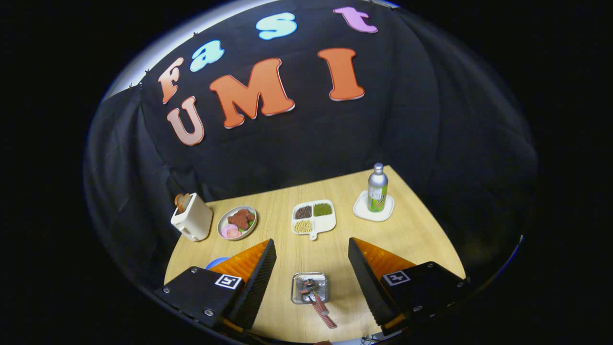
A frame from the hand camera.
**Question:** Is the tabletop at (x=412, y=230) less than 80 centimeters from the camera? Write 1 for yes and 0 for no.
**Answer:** 1

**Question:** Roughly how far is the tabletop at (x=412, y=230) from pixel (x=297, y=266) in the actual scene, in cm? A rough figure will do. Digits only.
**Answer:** 37

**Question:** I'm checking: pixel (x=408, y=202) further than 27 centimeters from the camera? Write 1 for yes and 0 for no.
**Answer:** 1

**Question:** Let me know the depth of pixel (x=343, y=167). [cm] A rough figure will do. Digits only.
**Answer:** 79

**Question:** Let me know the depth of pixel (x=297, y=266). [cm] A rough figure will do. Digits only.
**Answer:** 39

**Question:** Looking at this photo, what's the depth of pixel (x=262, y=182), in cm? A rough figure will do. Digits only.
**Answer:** 86

